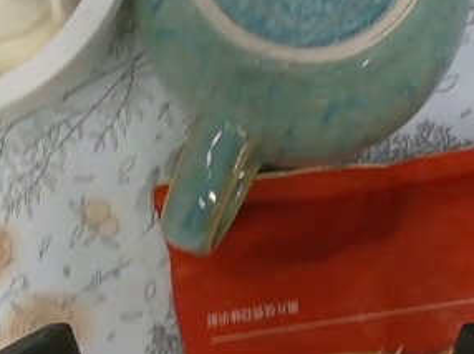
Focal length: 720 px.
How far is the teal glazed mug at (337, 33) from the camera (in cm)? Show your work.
Real size ≈ 9.4 cm
Endpoints: (151, 57), (465, 18)
Apparent size = √((465 − 151)² + (57 − 18)²) = 316 px
Distance from the camera = focal length × real size / apparent size = 720 × 9.4 / 316 = 21.4 cm
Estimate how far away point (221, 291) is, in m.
0.257
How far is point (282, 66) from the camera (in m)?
0.199
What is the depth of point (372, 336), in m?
0.252
